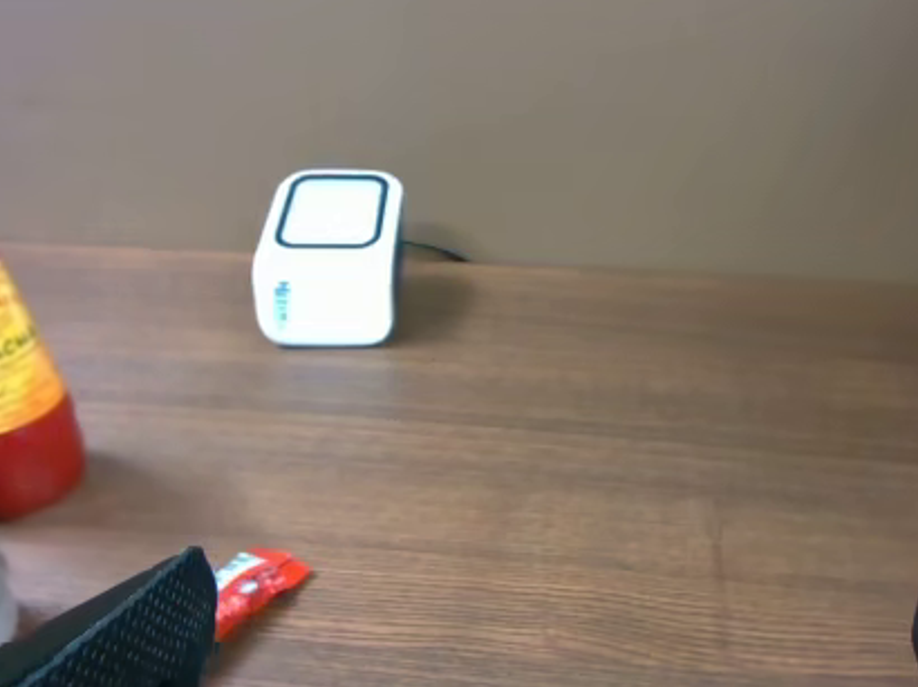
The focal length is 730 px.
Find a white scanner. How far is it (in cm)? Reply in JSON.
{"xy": [328, 253], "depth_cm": 47.9}
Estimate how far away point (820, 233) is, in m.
0.613
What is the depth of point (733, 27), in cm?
53.9
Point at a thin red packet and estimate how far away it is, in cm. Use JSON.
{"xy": [263, 573], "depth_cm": 30.6}
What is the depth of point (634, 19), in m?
0.540
